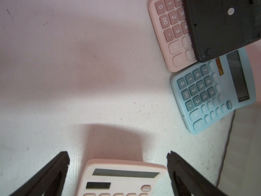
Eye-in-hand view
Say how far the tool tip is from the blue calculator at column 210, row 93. about 21.8 centimeters
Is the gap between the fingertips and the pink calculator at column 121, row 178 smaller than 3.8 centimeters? nope
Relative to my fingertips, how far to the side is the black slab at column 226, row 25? 17.5 centimeters right
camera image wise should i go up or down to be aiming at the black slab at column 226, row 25 up
